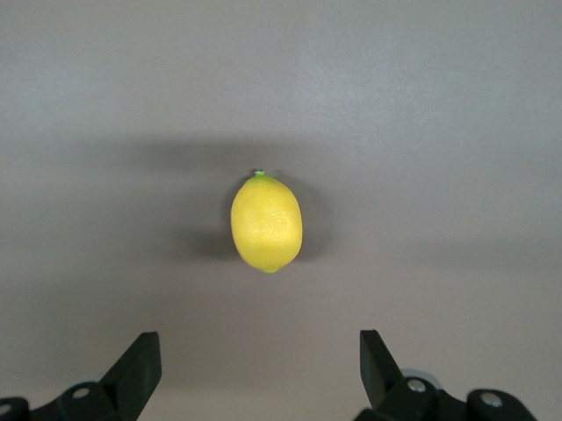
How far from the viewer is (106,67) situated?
31.4cm

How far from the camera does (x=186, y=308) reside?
37.7cm

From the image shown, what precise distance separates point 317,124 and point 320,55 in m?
0.06

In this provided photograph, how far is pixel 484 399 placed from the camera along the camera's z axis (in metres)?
0.10

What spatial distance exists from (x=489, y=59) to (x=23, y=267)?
0.52 meters

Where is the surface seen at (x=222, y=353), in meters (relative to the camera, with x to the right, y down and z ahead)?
(-0.070, 0.165, 0.391)

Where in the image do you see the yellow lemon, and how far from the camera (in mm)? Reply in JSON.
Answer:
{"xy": [265, 222], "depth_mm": 289}

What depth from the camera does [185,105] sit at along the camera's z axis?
0.32 meters

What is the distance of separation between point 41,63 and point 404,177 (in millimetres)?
361

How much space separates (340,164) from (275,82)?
3.88 inches

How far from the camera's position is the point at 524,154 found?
32.4 cm

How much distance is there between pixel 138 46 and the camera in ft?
1.01

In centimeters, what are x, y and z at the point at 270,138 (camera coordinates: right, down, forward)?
(-1.2, -7.1, 32.8)

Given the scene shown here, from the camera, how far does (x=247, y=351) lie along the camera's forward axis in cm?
39.0

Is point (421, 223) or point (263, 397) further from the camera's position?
point (263, 397)

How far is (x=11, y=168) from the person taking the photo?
13.42 inches

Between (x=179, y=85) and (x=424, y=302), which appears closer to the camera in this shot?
(x=179, y=85)

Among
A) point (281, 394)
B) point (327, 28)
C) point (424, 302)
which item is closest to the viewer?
point (327, 28)
